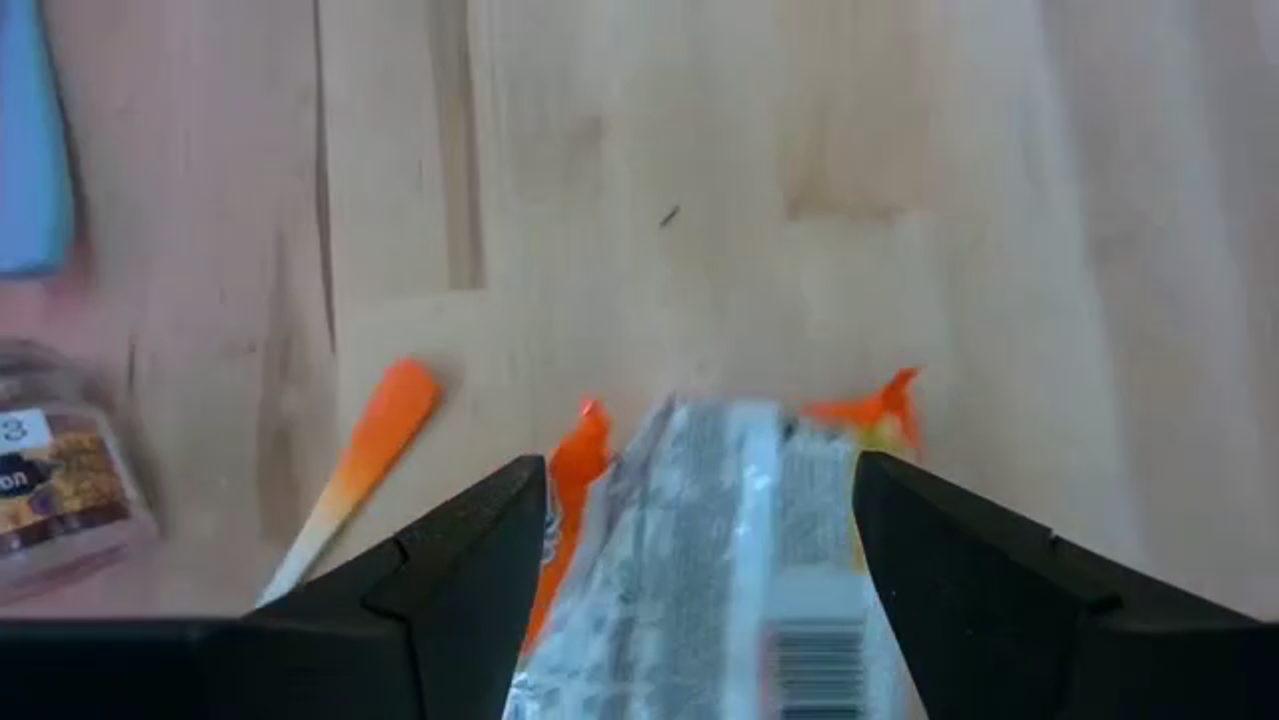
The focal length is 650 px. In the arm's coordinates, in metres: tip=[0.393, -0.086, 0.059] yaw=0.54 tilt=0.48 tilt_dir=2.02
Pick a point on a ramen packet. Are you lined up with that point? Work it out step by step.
Ramen packet: pixel (720, 581)
Going straight down, the gripper lands at: (682, 472)
Gap right in the picture ≈ 0.008 m
Gap up in the picture ≈ -0.024 m
Picture right, in the arm's axes = (cos(yaw), sin(yaw)) = (cos(0.54), sin(0.54)) = (0.858, 0.514)
Picture up, in the arm's axes = (-sin(yaw), cos(yaw)) = (-0.514, 0.858)
Move = gap right · picture right + gap up · picture up = 0.008 · (0.858, 0.514) + (-0.024) · (-0.514, 0.858) = (0.019, -0.016) m
Goal = tip + move = (0.393, -0.086) + (0.019, -0.016) = (0.412, -0.102) m
Distance to move = √(0.019² + (-0.016)²) = 0.025 m
Lined up (within 0.02 m)? 0.025 ≥ 0.02, so no
